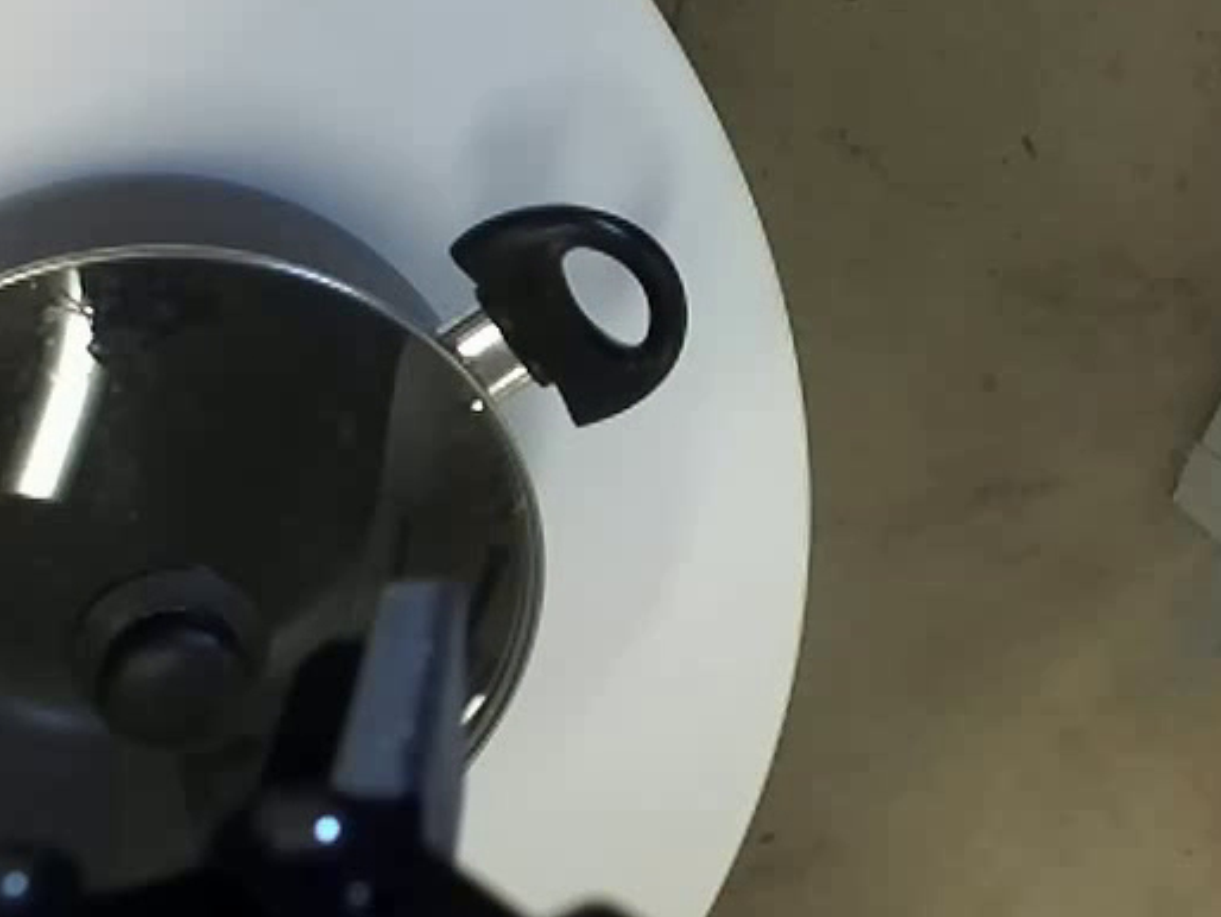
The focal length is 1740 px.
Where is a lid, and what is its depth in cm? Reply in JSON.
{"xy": [112, 488], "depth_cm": 52.3}
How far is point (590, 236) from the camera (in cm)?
53.5
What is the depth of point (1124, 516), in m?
1.822
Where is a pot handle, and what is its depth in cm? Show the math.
Pixel: (514, 250)
Edge pixels: (511, 349), (650, 238)
Apparent size = √((650 − 511)² + (349 − 238)²) = 178 px
Real size ≈ 5.6 cm
Distance = focal length × real size / apparent size = 1740 × 5.6 / 178 = 54.7 cm
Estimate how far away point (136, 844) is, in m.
0.620
